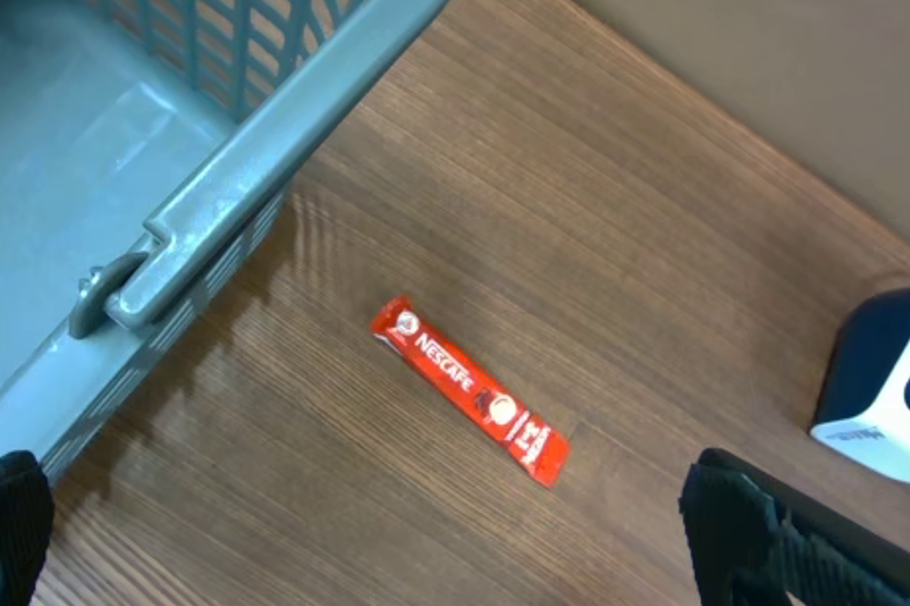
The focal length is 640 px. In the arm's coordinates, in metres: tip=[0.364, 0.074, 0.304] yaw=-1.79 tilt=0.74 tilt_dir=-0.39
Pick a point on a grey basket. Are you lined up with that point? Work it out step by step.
Grey basket: at (34, 70)
Where the gripper would land, going straight down: (288, 450)
Error right in the picture ≈ -0.175 m
Error up in the picture ≈ 0.235 m
Picture right, in the arm's axes = (cos(yaw), sin(yaw)) = (cos(-1.79), sin(-1.79)) = (-0.217, -0.976)
Picture up, in the arm's axes = (-sin(yaw), cos(yaw)) = (0.976, -0.217)
Move = error right · picture right + error up · picture up = -0.175 · (-0.217, -0.976) + 0.235 · (0.976, -0.217) = (0.267, 0.120) m
New position = tip + move = (0.364, 0.074) + (0.267, 0.120) = (0.631, 0.194) m
Distance to move = √(0.267² + 0.120²) = 0.293 m
Lined up (within 0.02 m)? 0.293 ≥ 0.02, so no
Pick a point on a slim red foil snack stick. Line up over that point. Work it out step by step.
Slim red foil snack stick: at (537, 447)
Where the gripper would land, going straight down: (288, 450)
Error right in the picture ≈ 0.163 m
Error up in the picture ≈ 0.004 m
Picture right, in the arm's axes = (cos(yaw), sin(yaw)) = (cos(-1.79), sin(-1.79)) = (-0.217, -0.976)
Picture up, in the arm's axes = (-sin(yaw), cos(yaw)) = (0.976, -0.217)
Move = error right · picture right + error up · picture up = 0.163 · (-0.217, -0.976) + 0.004 · (0.976, -0.217) = (-0.031, -0.160) m
New position = tip + move = (0.364, 0.074) + (-0.031, -0.160) = (0.333, -0.086) m
Distance to move = √((-0.031)² + (-0.160)²) = 0.163 m
Lined up before moving (within 0.02 m)? 0.163 ≥ 0.02, so no
